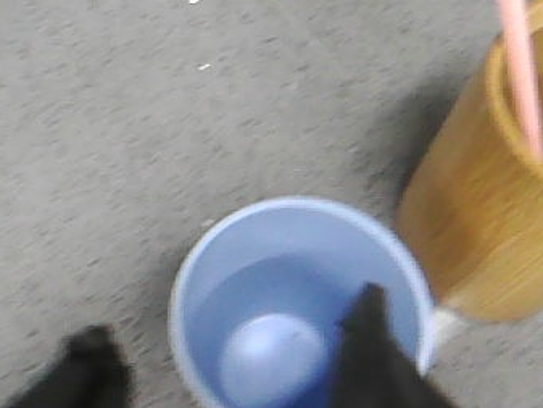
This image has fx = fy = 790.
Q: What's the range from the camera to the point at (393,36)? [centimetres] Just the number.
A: 40.0
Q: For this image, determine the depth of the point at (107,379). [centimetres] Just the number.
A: 10.1
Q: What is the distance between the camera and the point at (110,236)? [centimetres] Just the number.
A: 35.0
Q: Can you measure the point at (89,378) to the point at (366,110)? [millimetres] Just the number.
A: 301
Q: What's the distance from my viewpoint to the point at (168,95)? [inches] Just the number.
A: 14.9
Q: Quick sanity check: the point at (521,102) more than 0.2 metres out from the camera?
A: Yep
